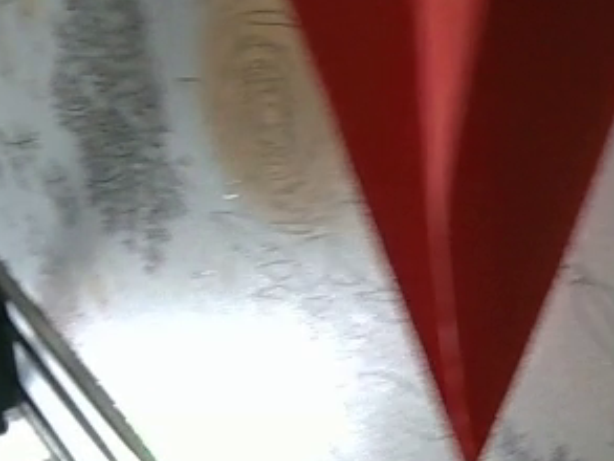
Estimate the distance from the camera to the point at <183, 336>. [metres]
around 0.182 m
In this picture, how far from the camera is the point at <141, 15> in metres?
around 0.157 m
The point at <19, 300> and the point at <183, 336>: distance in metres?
around 0.118 m
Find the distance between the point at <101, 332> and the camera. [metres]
around 0.223 m
